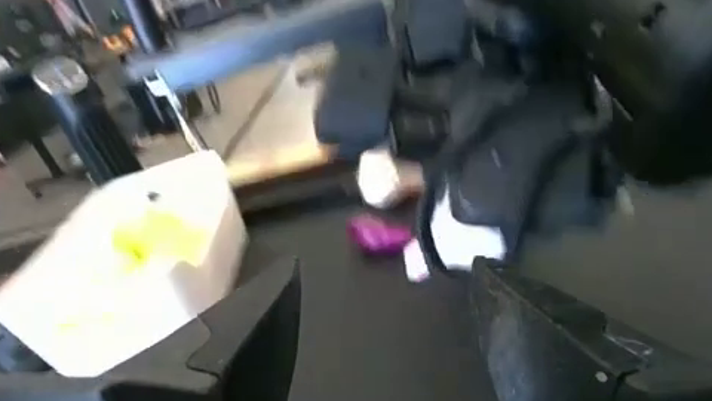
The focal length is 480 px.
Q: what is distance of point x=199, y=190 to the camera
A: It's 46.8 cm away.
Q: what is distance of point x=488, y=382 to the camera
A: It's 26.3 cm away.
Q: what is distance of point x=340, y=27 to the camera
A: It's 74.8 cm away.
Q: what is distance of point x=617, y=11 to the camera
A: It's 11.9 cm away.
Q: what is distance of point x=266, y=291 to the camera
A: It's 8.6 cm away.
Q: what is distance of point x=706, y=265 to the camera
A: It's 28.5 cm away.
